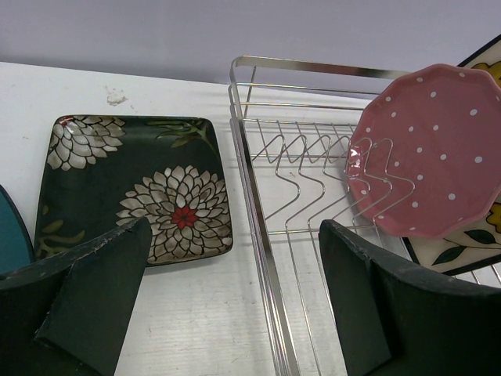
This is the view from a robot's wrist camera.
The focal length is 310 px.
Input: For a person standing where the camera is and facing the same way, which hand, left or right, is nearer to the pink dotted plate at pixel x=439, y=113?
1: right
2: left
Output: 1
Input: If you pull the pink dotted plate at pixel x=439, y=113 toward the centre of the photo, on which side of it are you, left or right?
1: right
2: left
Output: 2
